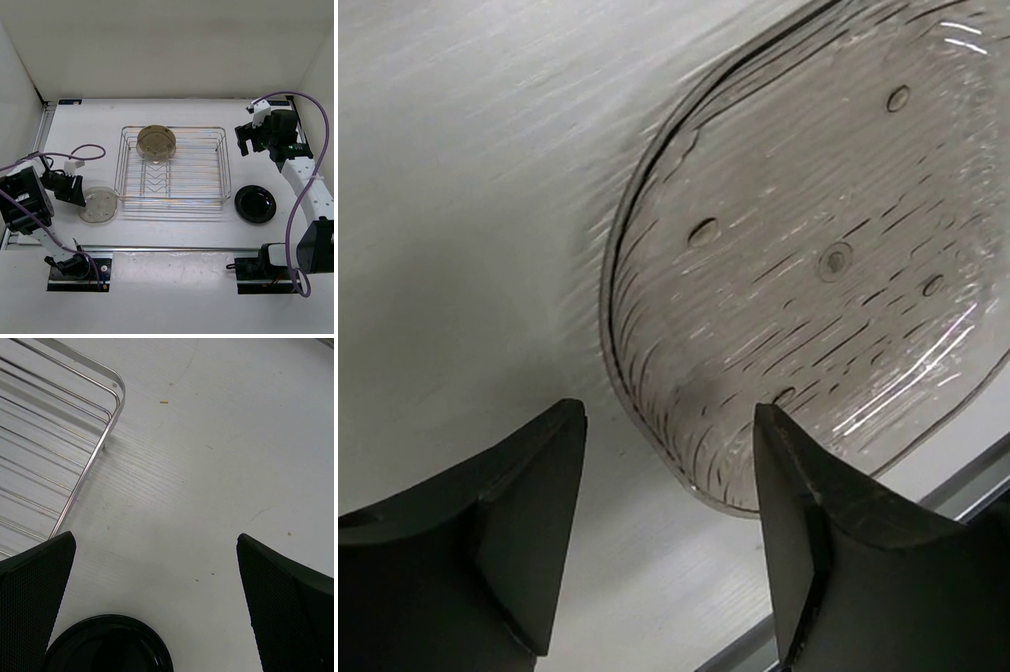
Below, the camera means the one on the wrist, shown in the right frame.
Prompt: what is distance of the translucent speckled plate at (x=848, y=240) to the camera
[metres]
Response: 0.167 metres

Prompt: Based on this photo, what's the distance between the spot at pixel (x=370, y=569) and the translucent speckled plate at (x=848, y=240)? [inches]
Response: 5.8 inches

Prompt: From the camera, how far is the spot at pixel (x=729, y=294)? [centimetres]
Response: 15.8 centimetres

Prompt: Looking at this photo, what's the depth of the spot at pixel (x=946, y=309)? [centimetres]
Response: 20.1 centimetres

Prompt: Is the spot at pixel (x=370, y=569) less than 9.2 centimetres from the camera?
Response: yes

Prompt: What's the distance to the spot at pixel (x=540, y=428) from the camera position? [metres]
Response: 0.121 metres

